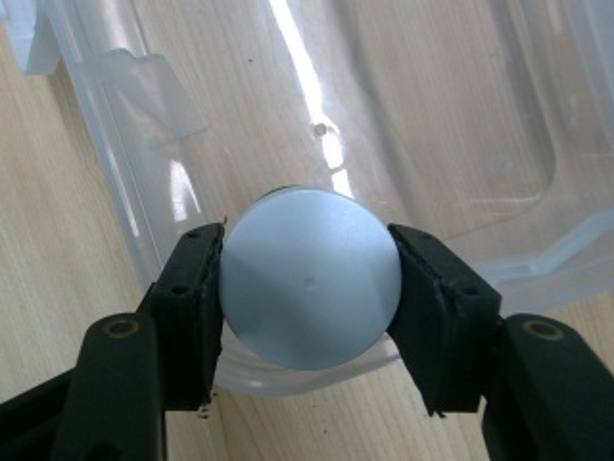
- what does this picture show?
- A dark gripper clasping a round, pale blue-grey-topped item over a transparent plastic bin on a wood-look surface.
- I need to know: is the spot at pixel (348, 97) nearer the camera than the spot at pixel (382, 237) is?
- No
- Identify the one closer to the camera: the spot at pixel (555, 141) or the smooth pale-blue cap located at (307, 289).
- The smooth pale-blue cap located at (307, 289), by the look of it.
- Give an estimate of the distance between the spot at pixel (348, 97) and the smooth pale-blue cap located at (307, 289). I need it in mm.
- That's roughly 145 mm.
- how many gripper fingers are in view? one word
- Two
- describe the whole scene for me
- A black two-fingered gripper is holding an object with a round, pale blue-grey top. Beneath it is a clear plastic container, and that sits on a light wood-grain surface.
